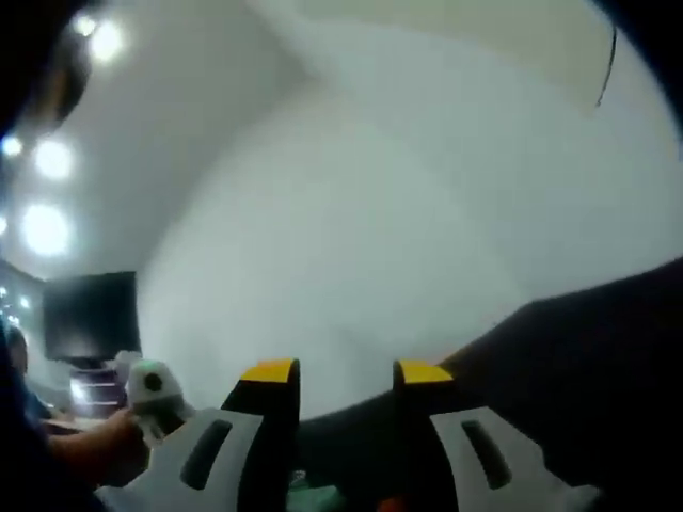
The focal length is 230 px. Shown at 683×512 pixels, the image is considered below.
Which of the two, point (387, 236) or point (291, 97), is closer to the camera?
point (387, 236)

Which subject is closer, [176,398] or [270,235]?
[176,398]

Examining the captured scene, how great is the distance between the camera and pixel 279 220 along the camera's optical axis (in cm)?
88.9

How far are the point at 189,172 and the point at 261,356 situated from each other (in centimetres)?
133.7

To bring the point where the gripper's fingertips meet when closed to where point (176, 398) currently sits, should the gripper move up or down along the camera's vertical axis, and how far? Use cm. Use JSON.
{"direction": "down", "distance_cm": 12.1}

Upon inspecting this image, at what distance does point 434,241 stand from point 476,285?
0.578 feet

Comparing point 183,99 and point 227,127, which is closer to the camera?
point 183,99

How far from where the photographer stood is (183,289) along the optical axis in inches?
43.83

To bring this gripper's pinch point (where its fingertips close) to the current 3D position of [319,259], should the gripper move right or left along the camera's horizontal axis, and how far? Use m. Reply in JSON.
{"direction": "left", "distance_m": 0.096}

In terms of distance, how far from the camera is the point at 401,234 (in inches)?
26.29

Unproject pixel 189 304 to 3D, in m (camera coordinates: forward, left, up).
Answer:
(1.056, 0.887, -0.274)

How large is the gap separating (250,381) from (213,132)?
1.52m

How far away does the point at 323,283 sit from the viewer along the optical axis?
746 millimetres

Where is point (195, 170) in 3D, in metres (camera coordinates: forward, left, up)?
(1.253, 1.041, 0.609)

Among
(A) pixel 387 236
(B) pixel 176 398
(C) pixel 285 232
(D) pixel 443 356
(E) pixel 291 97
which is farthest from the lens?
(E) pixel 291 97

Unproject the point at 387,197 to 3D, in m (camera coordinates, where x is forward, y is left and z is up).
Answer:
(0.711, -0.142, 0.192)

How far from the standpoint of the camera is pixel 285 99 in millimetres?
1101

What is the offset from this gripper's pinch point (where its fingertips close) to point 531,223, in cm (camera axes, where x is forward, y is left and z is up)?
(18.2, -33.7, 11.7)

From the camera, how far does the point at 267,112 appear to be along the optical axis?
114.5 centimetres

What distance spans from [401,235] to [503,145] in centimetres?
42.6

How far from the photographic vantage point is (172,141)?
944 millimetres

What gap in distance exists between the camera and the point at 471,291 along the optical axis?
0.55m

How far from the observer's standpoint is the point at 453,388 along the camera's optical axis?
0.07 metres

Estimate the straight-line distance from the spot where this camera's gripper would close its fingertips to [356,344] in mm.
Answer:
570

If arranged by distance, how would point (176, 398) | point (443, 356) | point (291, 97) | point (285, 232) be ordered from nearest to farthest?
point (176, 398), point (443, 356), point (285, 232), point (291, 97)

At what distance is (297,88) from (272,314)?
1.28 m

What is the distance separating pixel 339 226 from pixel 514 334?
61.2cm
